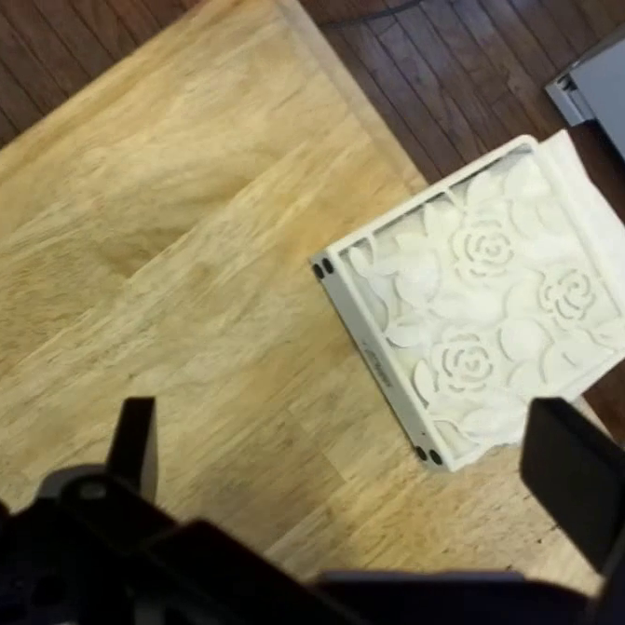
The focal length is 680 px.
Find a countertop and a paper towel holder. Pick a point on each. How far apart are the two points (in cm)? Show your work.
Countertop: at (98, 271), depth ≈ 42.4 cm
Paper towel holder: at (477, 307), depth ≈ 41.9 cm
Offset in the image plane ≈ 23.4 cm
Depth offset = 42.4 - 41.9 = 0.5 cm
Total distance = √(offset in the image plane² + depth offset²) = √(23.4² + 0.5²) = 23.4 cm
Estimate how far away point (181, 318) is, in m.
0.431
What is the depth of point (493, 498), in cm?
46.1
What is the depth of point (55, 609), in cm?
11.5
